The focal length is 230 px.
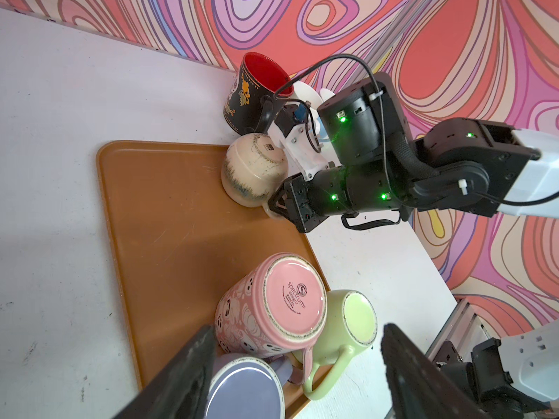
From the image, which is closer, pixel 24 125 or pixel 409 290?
pixel 24 125

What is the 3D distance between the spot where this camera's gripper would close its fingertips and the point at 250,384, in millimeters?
144

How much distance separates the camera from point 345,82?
2.662 feet

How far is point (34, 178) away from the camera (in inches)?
10.96

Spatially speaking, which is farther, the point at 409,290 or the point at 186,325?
the point at 409,290

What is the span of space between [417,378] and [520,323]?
773 millimetres

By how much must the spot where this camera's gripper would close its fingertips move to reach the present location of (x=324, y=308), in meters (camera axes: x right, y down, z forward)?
(0.040, 0.044, 0.143)

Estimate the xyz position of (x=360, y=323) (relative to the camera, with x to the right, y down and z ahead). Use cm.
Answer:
(9.5, 12.4, 26.7)

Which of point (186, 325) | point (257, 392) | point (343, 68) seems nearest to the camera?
point (257, 392)

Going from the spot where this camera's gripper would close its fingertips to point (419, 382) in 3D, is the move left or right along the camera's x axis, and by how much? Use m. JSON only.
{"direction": "right", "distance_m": 0.031}

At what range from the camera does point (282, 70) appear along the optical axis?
46.7cm

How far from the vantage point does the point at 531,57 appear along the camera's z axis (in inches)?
18.50

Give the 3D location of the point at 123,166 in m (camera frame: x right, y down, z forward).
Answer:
(-0.205, -0.054, 0.329)

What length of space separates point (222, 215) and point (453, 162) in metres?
0.297

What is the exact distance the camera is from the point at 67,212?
278 millimetres

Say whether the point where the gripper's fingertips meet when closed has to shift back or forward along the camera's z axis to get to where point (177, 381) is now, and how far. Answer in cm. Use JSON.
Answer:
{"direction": "back", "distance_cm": 2.2}

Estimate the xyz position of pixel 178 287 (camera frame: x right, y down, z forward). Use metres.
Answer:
(-0.118, 0.086, 0.291)

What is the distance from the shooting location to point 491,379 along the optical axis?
320 millimetres

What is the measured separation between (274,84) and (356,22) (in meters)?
0.383

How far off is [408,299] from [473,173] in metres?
0.409

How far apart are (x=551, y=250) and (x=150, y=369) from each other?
0.782 meters

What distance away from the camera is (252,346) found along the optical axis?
228 mm

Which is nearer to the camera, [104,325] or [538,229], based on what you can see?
[104,325]

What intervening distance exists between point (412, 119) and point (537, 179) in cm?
60.3

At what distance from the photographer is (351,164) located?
228 millimetres

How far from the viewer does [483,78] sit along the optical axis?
21.27 inches

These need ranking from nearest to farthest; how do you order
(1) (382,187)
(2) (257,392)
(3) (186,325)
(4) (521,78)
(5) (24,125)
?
1. (2) (257,392)
2. (1) (382,187)
3. (3) (186,325)
4. (5) (24,125)
5. (4) (521,78)
